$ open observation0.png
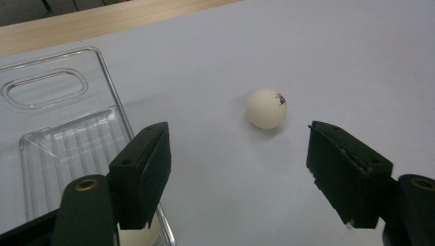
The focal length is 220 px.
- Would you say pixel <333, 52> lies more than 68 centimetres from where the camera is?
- No.
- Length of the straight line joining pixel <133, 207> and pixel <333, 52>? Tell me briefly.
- ~33.0 centimetres
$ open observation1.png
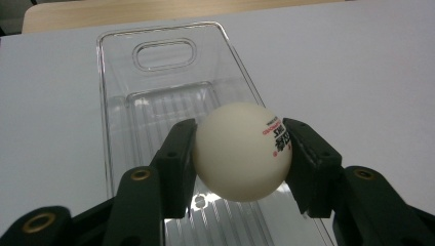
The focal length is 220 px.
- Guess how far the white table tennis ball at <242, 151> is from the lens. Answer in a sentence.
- I'd say 6.9 centimetres.
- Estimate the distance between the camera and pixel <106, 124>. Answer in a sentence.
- That's 13.1 centimetres.
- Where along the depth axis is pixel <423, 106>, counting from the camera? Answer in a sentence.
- Its depth is about 26.6 centimetres.
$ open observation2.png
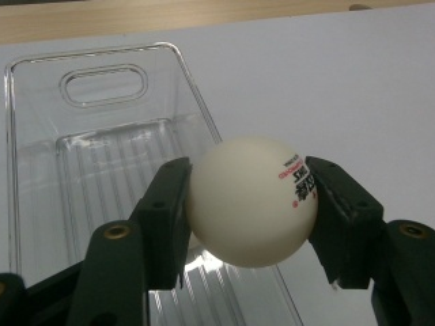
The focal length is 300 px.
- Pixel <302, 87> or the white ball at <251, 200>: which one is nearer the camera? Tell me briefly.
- Going with the white ball at <251, 200>.
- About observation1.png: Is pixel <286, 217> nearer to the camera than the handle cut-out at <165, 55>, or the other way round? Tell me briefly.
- Looks like pixel <286, 217>.
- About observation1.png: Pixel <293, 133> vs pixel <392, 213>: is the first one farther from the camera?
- Yes.
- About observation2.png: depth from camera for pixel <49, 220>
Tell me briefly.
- Maybe 19.6 centimetres.
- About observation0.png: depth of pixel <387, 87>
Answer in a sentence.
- Its depth is about 28.2 centimetres.
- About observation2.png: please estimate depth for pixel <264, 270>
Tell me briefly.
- Roughly 19.6 centimetres from the viewpoint.
